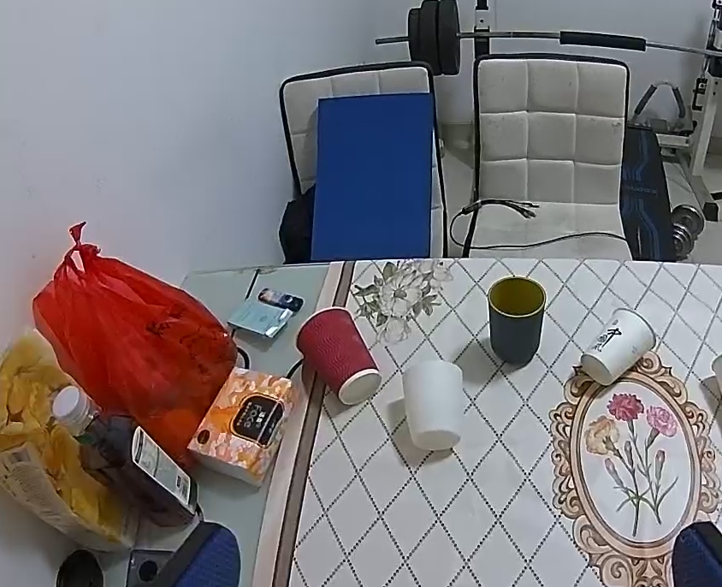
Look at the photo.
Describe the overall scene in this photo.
A table with a patterned cloth holds several cups, with a red plastic bag, a dark bottle and an orange and white packet off to the left. Behind the table are two pale padded chairs, one with a blue board resting on it. Weightlifting equipment, including a barbell, stands in the background.
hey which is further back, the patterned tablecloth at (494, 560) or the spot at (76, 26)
The spot at (76, 26).
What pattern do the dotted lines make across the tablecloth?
The dotted lines cross to make a diamond lattice.
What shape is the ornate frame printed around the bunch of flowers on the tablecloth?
Oval
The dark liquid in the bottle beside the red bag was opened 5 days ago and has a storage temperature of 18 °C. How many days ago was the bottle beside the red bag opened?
The bottle was opened 5 days ago.
